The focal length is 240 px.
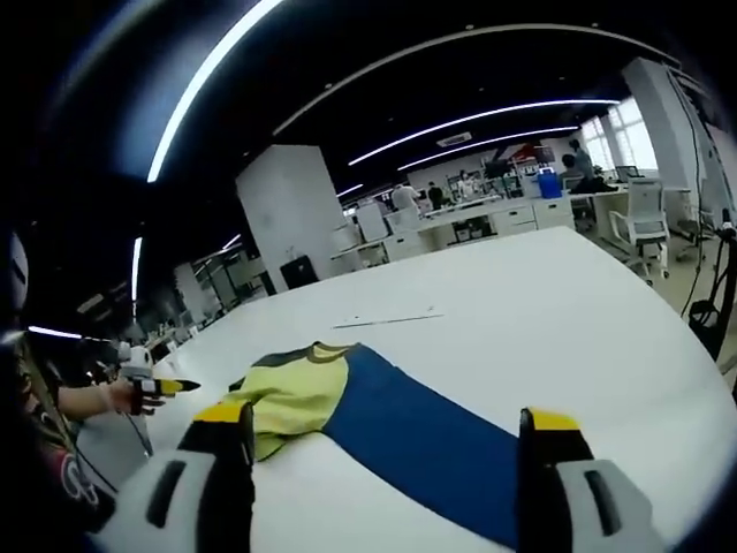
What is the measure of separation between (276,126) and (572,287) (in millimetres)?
3416

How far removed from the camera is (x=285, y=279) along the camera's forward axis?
9.585 ft

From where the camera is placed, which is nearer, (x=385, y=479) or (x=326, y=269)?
(x=385, y=479)

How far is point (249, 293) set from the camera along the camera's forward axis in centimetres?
495.7

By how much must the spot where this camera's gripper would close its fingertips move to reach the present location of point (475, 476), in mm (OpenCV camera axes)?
(67, 99, 26)

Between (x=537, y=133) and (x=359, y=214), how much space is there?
5250mm

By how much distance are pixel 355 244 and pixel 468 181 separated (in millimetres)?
3909

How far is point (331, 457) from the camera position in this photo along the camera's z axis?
228 mm

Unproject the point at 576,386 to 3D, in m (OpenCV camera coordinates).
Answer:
(0.209, 0.099, 0.187)

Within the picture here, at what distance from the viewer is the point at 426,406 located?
261 mm

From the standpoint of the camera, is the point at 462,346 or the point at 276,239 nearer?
the point at 462,346

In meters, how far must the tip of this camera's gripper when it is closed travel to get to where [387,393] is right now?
0.196

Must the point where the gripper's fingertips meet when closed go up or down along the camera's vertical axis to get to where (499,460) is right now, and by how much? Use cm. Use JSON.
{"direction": "down", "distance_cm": 8.9}

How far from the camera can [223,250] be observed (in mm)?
4845

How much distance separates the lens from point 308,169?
9.979ft

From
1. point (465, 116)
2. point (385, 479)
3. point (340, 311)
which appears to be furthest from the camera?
point (465, 116)

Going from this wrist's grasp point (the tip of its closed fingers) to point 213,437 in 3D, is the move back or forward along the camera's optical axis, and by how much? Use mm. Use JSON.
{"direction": "back", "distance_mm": 64}

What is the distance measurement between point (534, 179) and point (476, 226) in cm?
253.4

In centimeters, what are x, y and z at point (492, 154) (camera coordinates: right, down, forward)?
(273.7, -351.8, 490.4)

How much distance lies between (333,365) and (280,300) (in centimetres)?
101.5

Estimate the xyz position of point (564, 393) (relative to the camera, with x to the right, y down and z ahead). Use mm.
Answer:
(194, 105, 190)

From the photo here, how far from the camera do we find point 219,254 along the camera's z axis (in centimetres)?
478.7

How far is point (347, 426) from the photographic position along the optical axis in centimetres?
26.5

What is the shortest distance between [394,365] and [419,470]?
0.648ft

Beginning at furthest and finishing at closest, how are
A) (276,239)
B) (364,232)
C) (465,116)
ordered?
(465,116)
(276,239)
(364,232)

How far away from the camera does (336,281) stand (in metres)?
1.220
